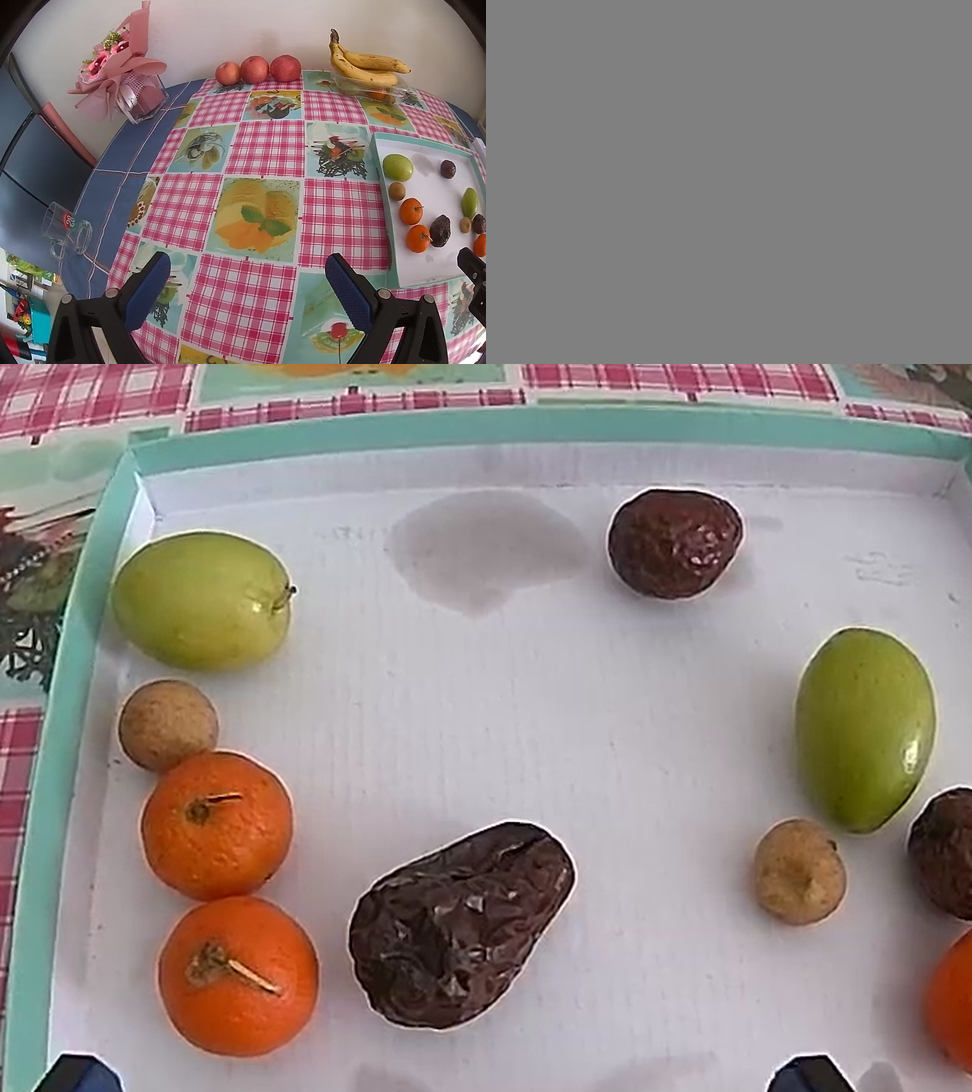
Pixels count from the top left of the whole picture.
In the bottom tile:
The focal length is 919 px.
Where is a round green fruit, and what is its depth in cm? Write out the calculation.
Location: (200, 597)
Endpoints: (189, 672), (211, 531)
Size in pixels = √((211 - 189)² + (672 - 531)²) = 143 px
Real size ≈ 3.9 cm
Depth = focal length × real size / size in pixels = 919 × 3.9 / 143 = 25.1 cm
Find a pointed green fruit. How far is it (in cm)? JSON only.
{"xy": [867, 727], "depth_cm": 21.3}
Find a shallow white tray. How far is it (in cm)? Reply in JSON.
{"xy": [691, 722], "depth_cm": 24.9}
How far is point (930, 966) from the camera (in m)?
0.22
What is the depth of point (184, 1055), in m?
0.21
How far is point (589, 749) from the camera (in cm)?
24.6
